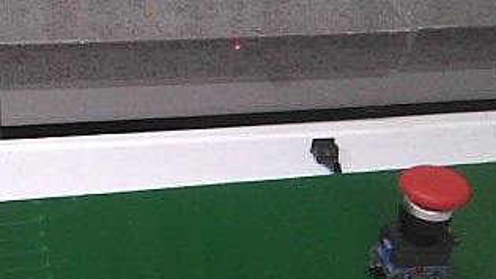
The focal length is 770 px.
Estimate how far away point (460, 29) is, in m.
0.692
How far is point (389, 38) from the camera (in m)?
0.688
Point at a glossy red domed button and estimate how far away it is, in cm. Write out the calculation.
Pixel: (438, 189)
Opposite edges: (402, 188), (471, 188)
Size in the image = 471 - 402 = 69 px
Actual size ≈ 3.9 cm
Distance from the camera = focal length × actual size / size in the image = 770 × 3.9 / 69 = 43.5 cm
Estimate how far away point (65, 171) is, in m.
0.667
